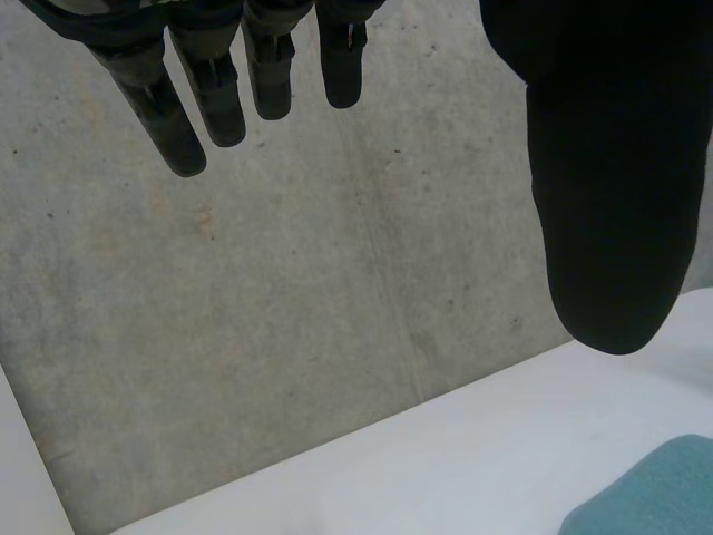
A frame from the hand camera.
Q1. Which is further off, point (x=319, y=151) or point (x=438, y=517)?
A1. Farther: point (x=319, y=151)

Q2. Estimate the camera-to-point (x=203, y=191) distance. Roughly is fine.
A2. Roughly 65 cm from the viewpoint.

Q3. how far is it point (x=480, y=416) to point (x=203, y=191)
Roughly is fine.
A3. About 54 cm apart.

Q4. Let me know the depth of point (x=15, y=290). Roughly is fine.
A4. 60 cm.

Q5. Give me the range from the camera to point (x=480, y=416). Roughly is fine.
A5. Its depth is about 66 cm.

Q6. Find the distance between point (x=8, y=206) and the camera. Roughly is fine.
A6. It's roughly 59 cm from the lens.

